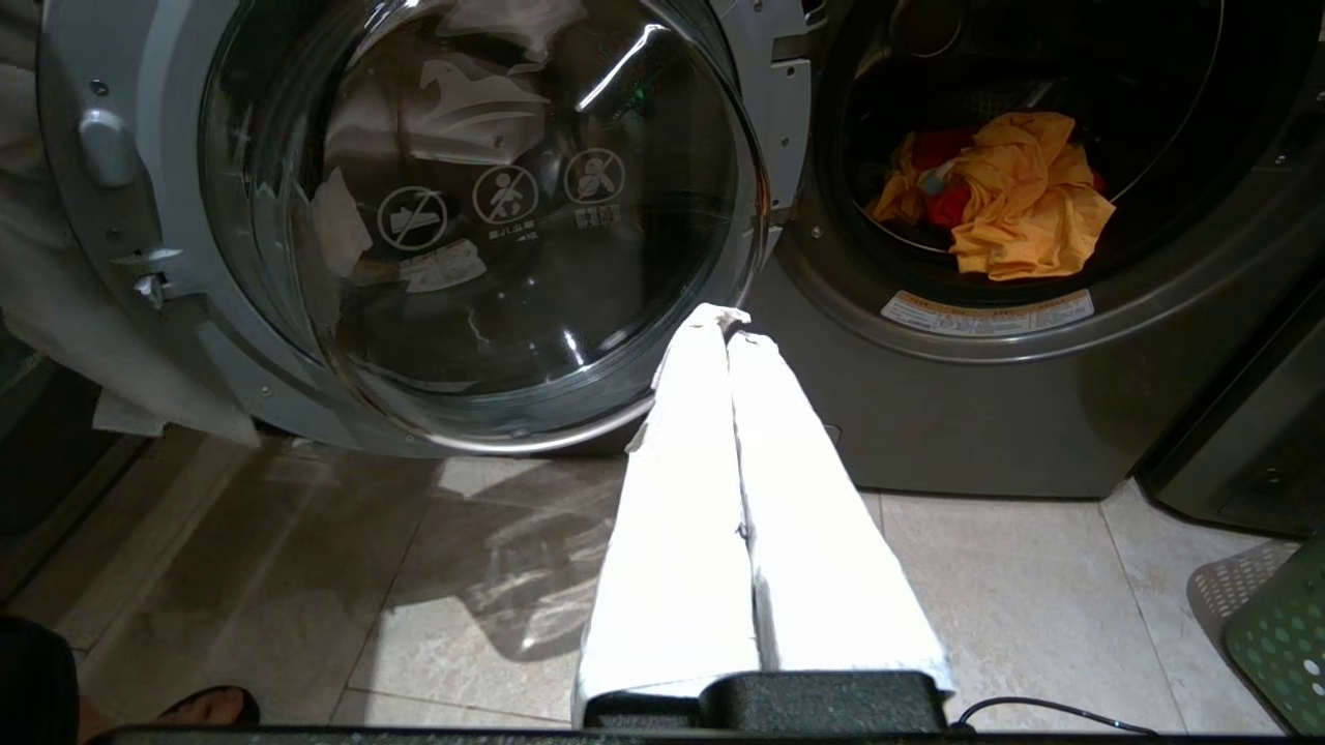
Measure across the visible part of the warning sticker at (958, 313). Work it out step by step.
Physical span ≈ 24.5 cm
Opposite edges: (882, 314), (1093, 313)
Span in pixels = sqrt((1093 - 882)^2 + (314 - 313)^2) = 211 px
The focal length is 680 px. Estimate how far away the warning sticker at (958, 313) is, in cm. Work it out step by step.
Depth = focal length * physical span / span in pixels = 680 * 24.5 / 211 = 79.0 cm
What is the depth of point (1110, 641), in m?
0.866
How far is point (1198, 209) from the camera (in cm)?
71.0
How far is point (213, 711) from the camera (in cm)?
76.2
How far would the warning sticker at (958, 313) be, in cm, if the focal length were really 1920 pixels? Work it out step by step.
Depth = focal length * physical span / span in pixels = 1920 * 24.5 / 211 = 222.9 cm
